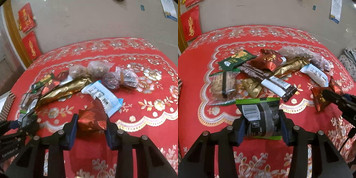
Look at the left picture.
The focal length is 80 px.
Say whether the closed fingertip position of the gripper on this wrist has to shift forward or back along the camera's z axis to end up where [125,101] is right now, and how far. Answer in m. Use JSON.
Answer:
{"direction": "forward", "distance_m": 0.032}

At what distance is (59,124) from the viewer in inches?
6.02

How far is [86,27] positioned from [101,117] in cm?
60.9

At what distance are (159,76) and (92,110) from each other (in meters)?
0.23

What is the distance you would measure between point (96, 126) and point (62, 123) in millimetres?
93

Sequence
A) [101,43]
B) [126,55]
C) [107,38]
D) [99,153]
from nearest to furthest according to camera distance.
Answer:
[99,153]
[126,55]
[101,43]
[107,38]

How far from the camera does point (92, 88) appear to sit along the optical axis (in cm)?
17.2

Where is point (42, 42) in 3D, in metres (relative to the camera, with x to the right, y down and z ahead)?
(-0.390, -0.403, 0.554)

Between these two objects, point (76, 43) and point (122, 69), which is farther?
point (76, 43)

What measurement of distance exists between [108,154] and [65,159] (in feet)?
0.24

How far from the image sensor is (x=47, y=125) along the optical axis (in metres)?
0.15

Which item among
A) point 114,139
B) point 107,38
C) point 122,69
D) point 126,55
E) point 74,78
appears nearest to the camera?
point 114,139

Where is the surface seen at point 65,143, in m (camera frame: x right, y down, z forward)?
(-0.021, 0.049, 0.063)

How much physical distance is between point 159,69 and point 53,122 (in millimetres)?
347

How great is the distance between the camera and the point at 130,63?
0.25 m

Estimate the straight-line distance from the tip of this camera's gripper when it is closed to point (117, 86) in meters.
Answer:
0.08

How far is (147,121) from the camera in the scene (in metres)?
0.12

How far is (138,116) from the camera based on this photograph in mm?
131

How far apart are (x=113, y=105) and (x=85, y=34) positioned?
1.887 ft

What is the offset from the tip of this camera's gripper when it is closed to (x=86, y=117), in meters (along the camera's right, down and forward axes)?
(-0.005, -0.010, -0.028)

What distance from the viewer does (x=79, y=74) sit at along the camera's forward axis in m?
0.20

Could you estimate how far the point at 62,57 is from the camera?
40.0 centimetres

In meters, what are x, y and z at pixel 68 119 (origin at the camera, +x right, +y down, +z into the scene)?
(-0.042, 0.060, 0.159)

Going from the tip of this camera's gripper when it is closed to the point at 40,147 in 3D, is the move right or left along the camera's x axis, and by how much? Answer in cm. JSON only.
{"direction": "left", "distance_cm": 4.7}

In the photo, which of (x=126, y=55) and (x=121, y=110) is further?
(x=126, y=55)

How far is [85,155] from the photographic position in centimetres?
10.5

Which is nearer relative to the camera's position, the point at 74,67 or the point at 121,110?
the point at 121,110
